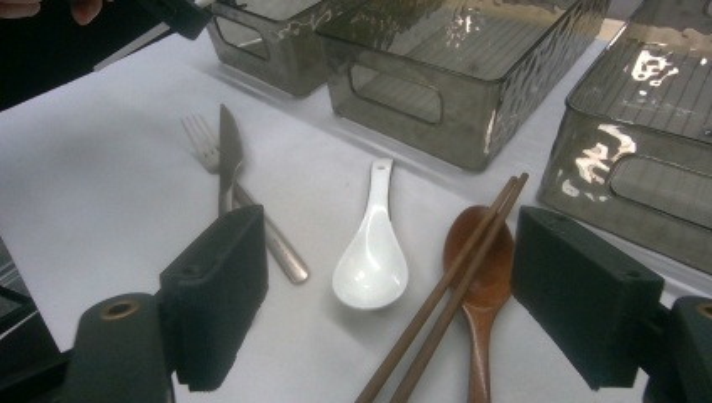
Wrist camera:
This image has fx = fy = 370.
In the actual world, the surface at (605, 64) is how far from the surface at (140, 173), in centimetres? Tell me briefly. Looks like 36.3 cm.
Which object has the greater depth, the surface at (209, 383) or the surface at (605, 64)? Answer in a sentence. The surface at (605, 64) is further.
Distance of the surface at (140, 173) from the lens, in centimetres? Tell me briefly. 31.5 cm from the camera.
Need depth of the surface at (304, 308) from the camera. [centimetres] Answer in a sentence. That's 21.5 cm.
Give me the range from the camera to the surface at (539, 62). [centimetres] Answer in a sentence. The depth is 25.6 cm.
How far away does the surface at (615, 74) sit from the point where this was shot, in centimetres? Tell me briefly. Roughly 30.2 cm.
